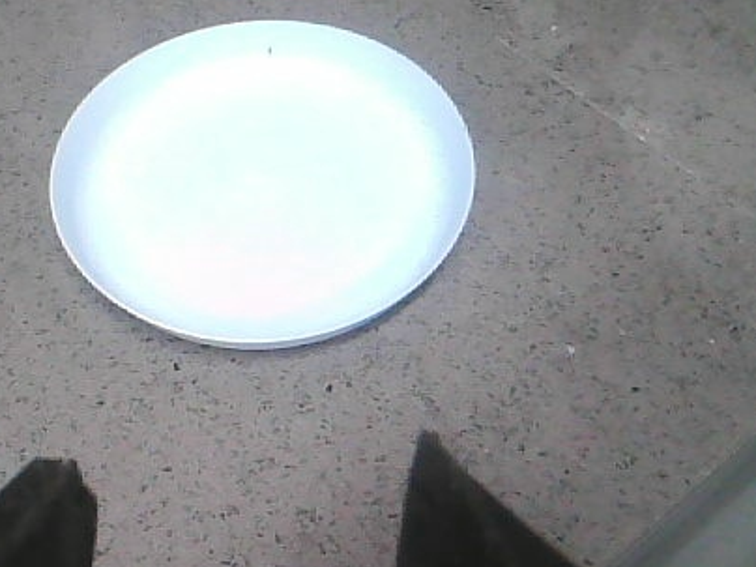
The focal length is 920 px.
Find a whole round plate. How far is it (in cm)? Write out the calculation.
Pixel: (264, 178)
Endpoints: (51, 184), (472, 184)
Span in pixels = 472 − 51 = 421 px
Physical span ≈ 18.0 cm
Depth = focal length × physical span / span in pixels = 920 × 18.0 / 421 = 39.3 cm
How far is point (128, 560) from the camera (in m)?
0.324
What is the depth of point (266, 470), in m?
0.340
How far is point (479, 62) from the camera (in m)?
0.451
